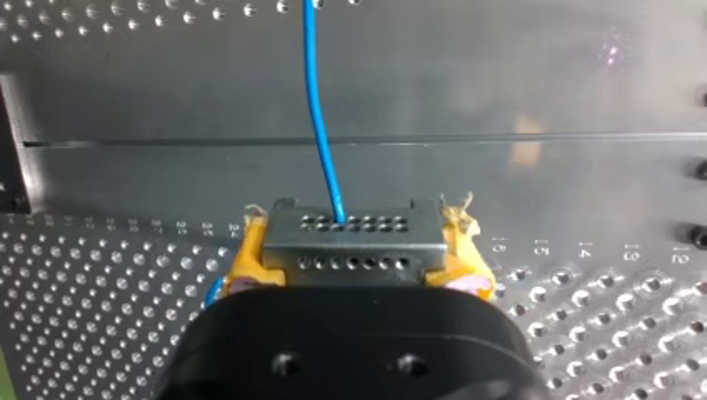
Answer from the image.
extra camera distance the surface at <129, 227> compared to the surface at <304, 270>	238 millimetres
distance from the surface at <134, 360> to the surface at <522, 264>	302 millimetres
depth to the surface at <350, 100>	279 millimetres
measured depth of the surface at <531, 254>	266 millimetres
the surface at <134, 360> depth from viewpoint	392 millimetres
